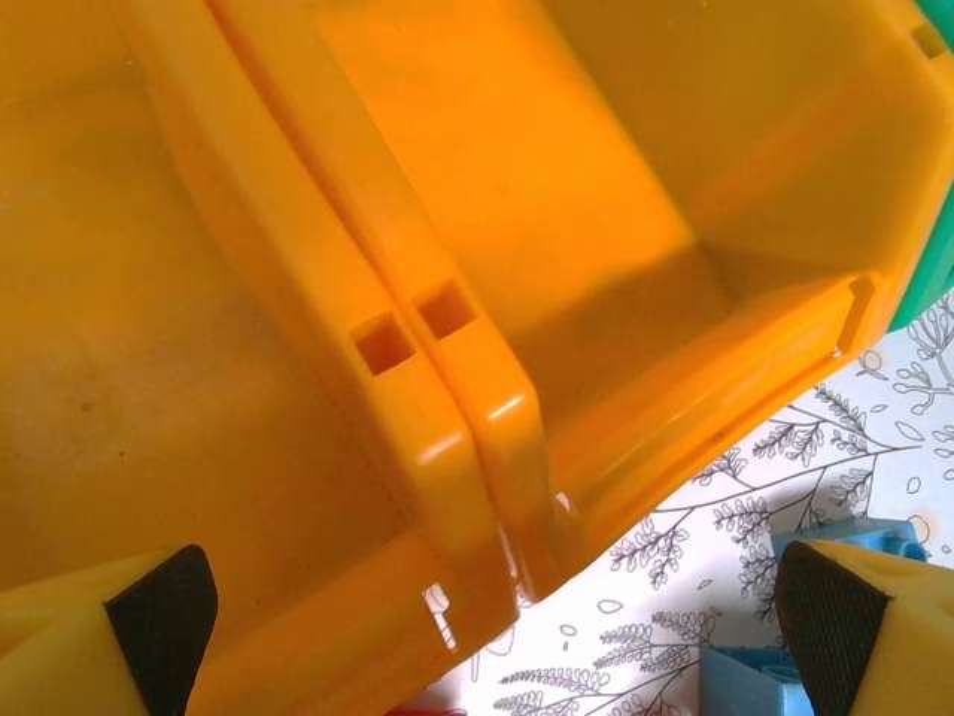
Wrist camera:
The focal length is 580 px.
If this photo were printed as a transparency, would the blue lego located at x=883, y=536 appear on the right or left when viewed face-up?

right

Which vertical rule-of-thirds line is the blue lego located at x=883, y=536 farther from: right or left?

left

